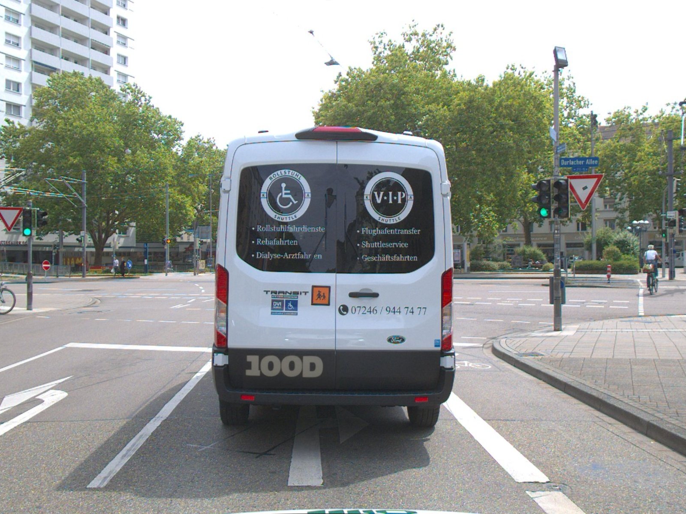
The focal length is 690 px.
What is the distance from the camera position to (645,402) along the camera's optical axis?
702cm

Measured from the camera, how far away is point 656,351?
10326 mm

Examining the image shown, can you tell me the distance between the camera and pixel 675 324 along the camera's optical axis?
15533 millimetres

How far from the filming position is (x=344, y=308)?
5276 millimetres

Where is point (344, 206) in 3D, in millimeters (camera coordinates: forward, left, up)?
(5392, -10, 376)

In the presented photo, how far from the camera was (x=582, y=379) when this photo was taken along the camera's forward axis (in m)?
8.32

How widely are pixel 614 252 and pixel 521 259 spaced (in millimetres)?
19315

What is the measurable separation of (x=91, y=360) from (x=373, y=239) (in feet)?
23.3

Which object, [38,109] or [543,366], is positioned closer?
[543,366]

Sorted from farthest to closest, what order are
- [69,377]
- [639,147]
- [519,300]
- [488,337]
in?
[639,147], [519,300], [488,337], [69,377]

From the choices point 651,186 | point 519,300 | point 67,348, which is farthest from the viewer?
point 651,186

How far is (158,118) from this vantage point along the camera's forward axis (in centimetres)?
7931

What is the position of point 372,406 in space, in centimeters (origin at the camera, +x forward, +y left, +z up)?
(514, -22, -106)

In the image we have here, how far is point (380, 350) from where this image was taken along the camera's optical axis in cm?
525

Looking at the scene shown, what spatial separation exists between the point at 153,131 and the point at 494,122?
40.9 meters

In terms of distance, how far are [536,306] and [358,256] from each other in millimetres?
16562

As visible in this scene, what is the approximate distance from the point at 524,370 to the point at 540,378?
0.77m

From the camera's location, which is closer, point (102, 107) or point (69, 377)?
point (69, 377)

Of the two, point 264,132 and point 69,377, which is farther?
point 69,377

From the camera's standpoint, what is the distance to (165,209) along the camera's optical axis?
245ft

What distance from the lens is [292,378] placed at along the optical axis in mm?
5222

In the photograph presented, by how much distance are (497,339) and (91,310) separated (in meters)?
13.8

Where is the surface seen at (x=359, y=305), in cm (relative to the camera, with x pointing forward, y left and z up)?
(529, -13, -35)
